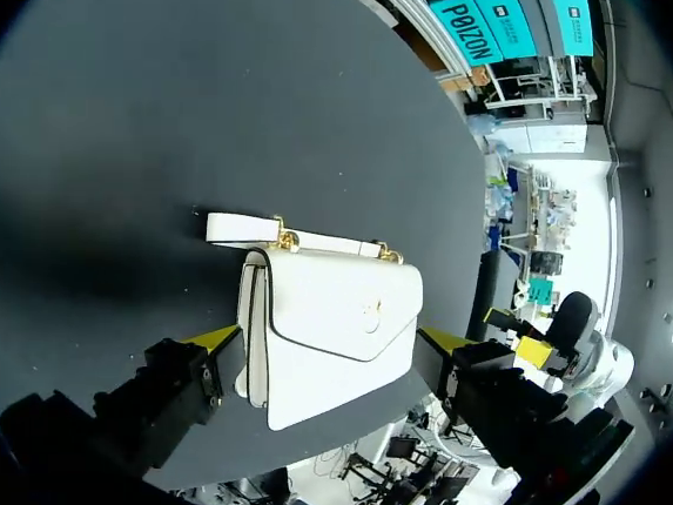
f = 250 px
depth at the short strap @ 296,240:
18.6 cm.
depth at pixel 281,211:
20.6 cm.
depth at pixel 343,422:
29.5 cm.
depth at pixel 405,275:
26.0 cm.
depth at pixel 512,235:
379.4 cm.
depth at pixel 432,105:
39.1 cm.
